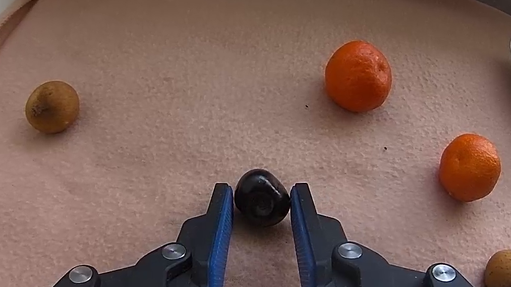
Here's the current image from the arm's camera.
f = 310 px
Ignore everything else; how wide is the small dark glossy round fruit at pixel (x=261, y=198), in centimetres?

2.4 cm.

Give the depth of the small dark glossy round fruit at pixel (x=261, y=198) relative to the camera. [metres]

0.118 m.

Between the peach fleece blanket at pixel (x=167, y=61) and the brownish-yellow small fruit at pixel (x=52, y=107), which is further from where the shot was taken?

The peach fleece blanket.

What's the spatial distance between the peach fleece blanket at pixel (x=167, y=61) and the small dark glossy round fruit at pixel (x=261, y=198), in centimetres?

10.6 cm.

